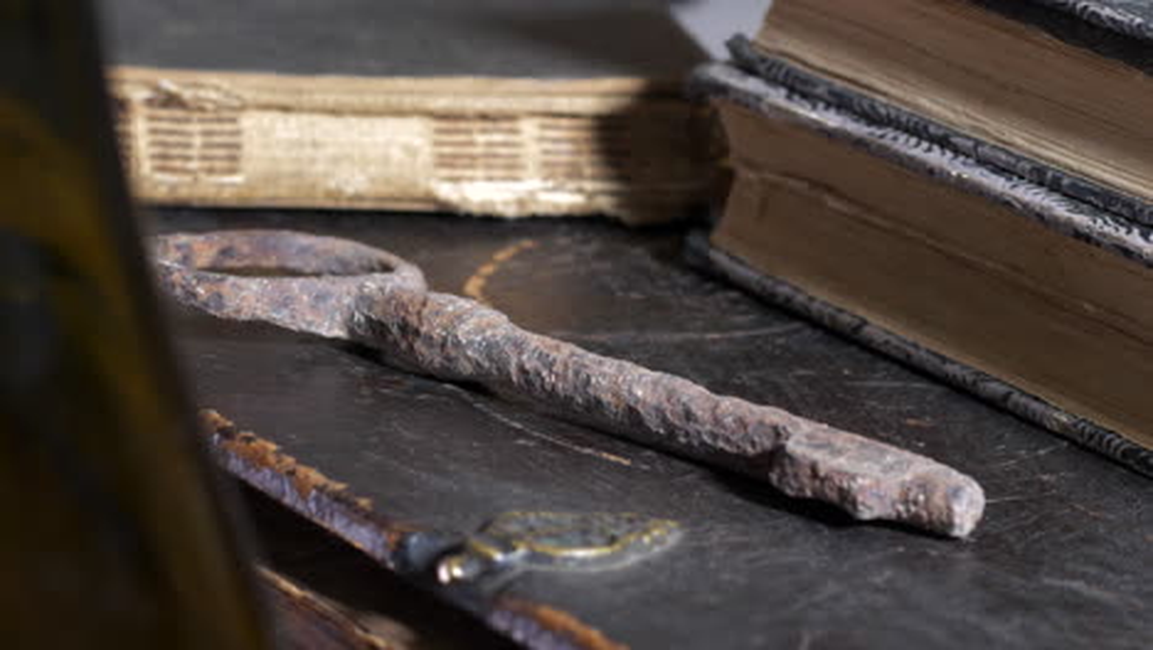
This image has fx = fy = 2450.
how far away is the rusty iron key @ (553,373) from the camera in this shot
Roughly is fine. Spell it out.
Thirty-five centimetres
